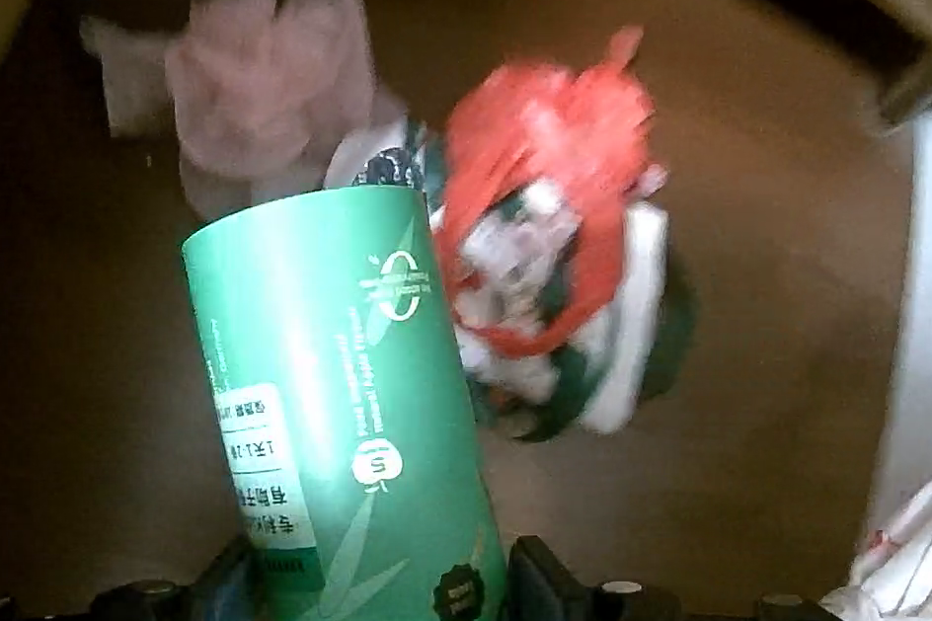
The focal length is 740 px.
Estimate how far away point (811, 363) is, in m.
0.397
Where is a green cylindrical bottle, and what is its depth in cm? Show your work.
Location: (343, 405)
Opposite edges: (242, 511), (479, 460)
Size in the image = √((479 − 242)² + (511 − 460)²) = 242 px
True size ≈ 4.2 cm
Depth = focal length × true size ÷ size in the image = 740 × 4.2 ÷ 242 = 12.8 cm
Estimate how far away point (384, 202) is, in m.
0.123
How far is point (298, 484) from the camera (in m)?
0.121
